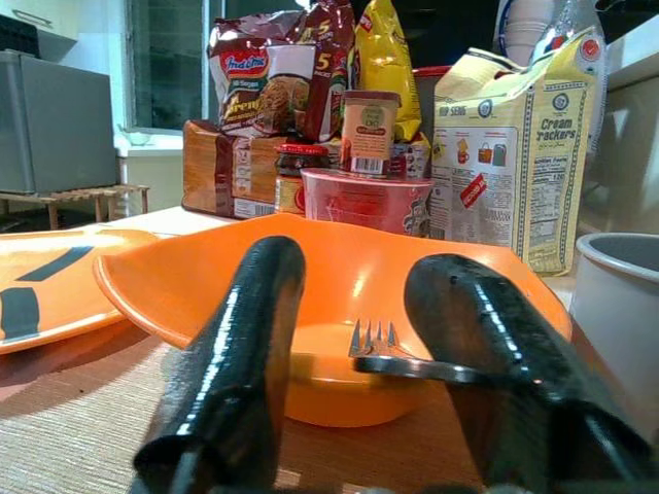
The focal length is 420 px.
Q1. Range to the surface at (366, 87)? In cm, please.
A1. 50.1 centimetres.

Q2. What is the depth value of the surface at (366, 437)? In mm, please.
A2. 160 millimetres.

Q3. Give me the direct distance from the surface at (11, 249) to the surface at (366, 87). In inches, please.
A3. 15.4 inches.

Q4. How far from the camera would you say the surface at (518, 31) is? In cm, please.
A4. 55.7 centimetres.

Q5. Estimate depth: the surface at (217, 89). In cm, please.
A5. 54.9 centimetres.

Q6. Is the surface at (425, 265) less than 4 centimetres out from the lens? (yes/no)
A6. No.

